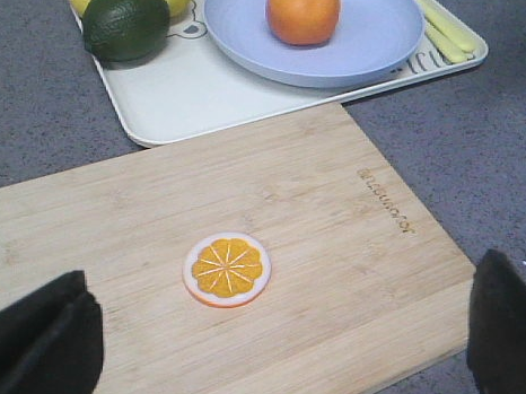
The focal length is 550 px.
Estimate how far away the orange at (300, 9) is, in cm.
53.5
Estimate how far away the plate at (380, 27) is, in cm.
55.0
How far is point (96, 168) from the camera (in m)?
0.420
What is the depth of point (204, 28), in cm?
58.2
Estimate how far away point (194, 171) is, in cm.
42.7
